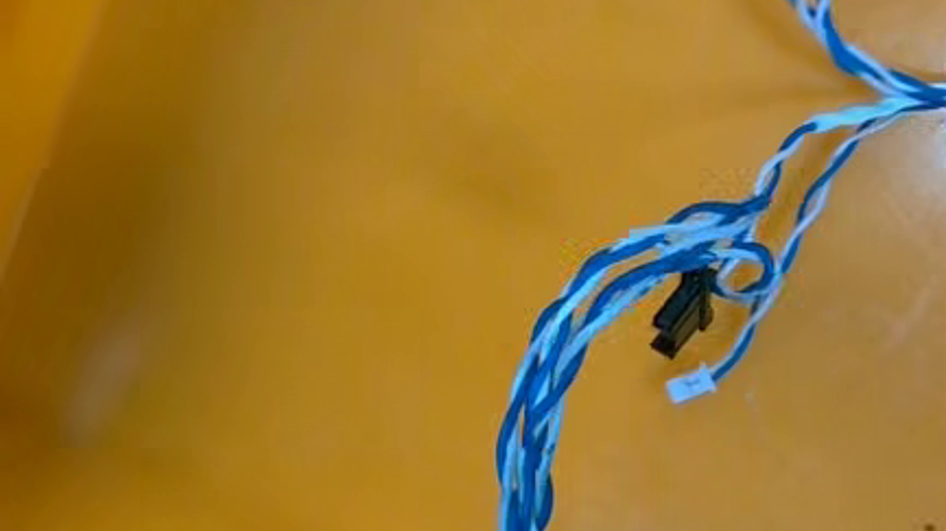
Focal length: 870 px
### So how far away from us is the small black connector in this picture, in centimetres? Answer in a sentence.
Along the camera's viewing axis, the small black connector is 16 cm out.

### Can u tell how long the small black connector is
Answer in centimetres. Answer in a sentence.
The length of the small black connector is about 2 cm.

